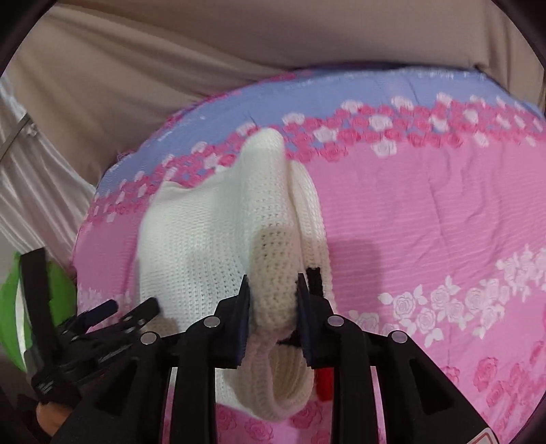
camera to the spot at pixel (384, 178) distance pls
Roughly 8.7 inches.
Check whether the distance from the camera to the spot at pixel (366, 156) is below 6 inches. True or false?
False.
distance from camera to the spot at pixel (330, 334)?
Roughly 2.9 inches.
